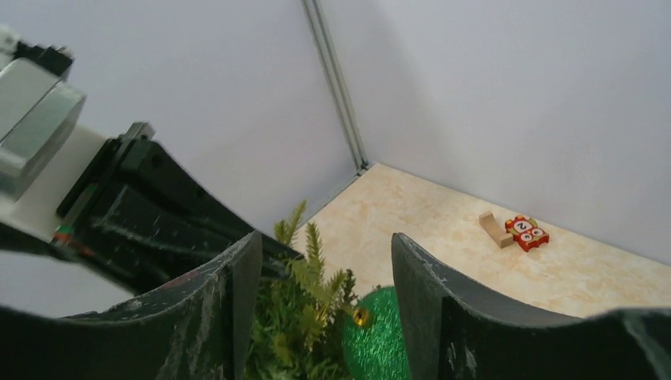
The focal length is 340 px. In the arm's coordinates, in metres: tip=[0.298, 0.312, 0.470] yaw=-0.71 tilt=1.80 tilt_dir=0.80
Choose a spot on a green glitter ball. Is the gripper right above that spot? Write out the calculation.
Green glitter ball: pixel (373, 344)
Going straight down, the gripper lands at: (375, 363)
Offset right in the image ≈ 0.001 m
Offset up in the image ≈ 0.010 m
Image right, in the arm's axes = (cos(yaw), sin(yaw)) = (cos(-0.71), sin(-0.71)) = (0.758, -0.652)
Image up, in the arm's axes = (-sin(yaw), cos(yaw)) = (0.652, 0.758)
Move = offset right · image right + offset up · image up = 0.001 · (0.758, -0.652) + 0.010 · (0.652, 0.758) = (0.007, 0.007) m
Target = tip + move = (0.298, 0.312) + (0.007, 0.007) = (0.305, 0.319) m
Distance to move = √(0.007² + 0.007²) = 0.010 m
Lined up (within 0.02 m)? 0.010 < 0.02, so yes
